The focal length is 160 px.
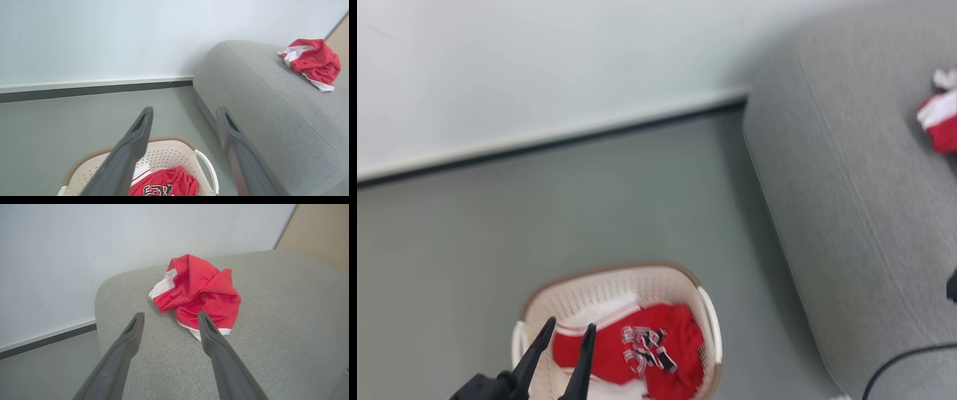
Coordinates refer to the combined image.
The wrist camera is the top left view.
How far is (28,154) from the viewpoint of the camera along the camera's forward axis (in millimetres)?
408

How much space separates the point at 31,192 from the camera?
13.93 inches

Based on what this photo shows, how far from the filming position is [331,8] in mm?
980

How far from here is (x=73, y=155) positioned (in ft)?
1.461

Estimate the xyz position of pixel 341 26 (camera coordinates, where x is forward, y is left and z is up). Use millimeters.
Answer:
(1030, -1219, 527)

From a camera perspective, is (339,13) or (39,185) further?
(339,13)

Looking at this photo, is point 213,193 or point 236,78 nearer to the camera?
point 213,193

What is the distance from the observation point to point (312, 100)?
0.408 meters

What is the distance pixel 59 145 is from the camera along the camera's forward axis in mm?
452

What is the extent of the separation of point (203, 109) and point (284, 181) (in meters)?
0.362

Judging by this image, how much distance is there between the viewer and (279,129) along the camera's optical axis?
15.61 inches

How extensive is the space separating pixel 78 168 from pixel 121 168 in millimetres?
315

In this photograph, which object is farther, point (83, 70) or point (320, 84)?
point (83, 70)

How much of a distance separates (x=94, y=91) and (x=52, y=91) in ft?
0.443

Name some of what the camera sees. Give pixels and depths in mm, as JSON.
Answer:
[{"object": "oval cream perforated plastic basket", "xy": [176, 154], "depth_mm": 451}, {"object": "red lettered jersey", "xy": [167, 190], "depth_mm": 403}]

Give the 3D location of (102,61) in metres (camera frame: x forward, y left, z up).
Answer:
(0.570, 0.249, 0.129)

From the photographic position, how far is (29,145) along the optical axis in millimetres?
426

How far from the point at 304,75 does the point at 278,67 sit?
0.266ft
